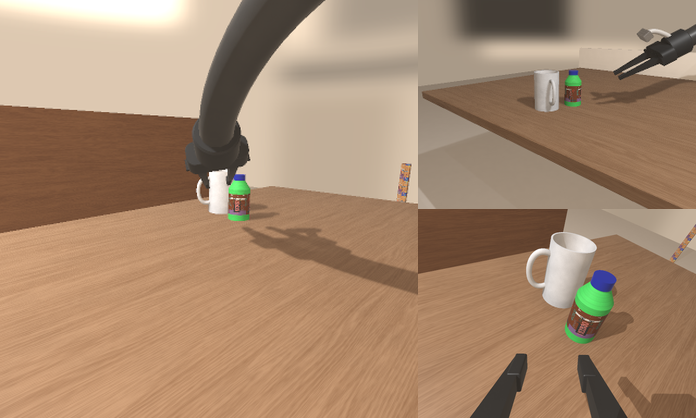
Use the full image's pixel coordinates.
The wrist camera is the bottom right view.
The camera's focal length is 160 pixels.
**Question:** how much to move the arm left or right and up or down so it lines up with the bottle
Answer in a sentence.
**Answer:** That's 4.8 centimeters to the right and 1.5 centimeters up.

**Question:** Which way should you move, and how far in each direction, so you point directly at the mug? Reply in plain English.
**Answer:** 1.4 centimeters to the right and 6.4 centimeters up in the gripper frame.

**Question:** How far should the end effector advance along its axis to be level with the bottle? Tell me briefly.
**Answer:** 10.1 centimeters ahead.

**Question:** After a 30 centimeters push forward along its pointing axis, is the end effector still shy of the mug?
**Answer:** Nope.

